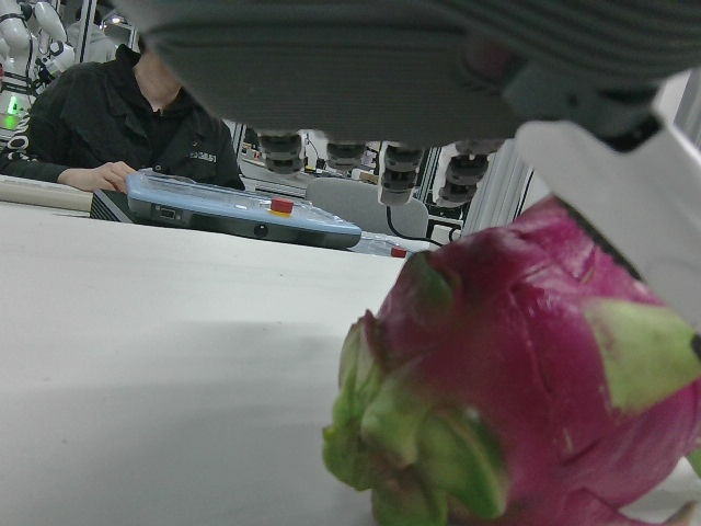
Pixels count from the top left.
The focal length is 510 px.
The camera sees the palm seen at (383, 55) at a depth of 3 inches.
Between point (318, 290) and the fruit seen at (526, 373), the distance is 13 inches.
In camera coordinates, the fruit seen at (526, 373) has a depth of 4 inches.
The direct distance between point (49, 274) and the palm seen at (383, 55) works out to 12 inches.
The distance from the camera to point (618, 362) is 4 inches.
